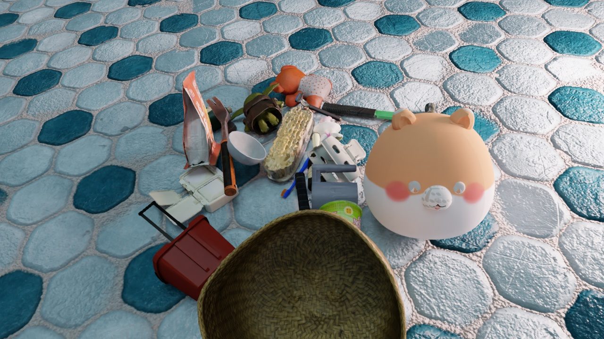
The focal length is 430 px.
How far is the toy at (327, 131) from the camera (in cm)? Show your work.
Opposite edges: (312, 136), (341, 128)
True size ~ 8.4 cm
Apparent size = sqrt((341 - 312)**2 + (136 - 128)**2) = 30 px
Depth = focal length * true size / apparent size = 430 * 8.4 / 30 = 120.4 cm
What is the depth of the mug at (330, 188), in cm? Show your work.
Opposite edges: (311, 186), (357, 186)
True size ~ 10.5 cm
Apparent size = 357 - 311 = 46 px
Depth = focal length * true size / apparent size = 430 * 10.5 / 46 = 98.2 cm
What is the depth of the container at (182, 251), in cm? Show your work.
Opposite edges: (138, 213), (215, 269)
True size ~ 20.0 cm
Apparent size = sqrt((215 - 138)**2 + (269 - 213)**2) = 95 px
Depth = focal length * true size / apparent size = 430 * 20.0 / 95 = 90.5 cm
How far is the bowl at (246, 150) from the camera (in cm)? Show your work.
Opposite edges: (228, 136), (265, 157)
True size ~ 10.7 cm
Apparent size = sqrt((265 - 228)**2 + (157 - 136)**2) = 43 px
Depth = focal length * true size / apparent size = 430 * 10.7 / 43 = 107.0 cm
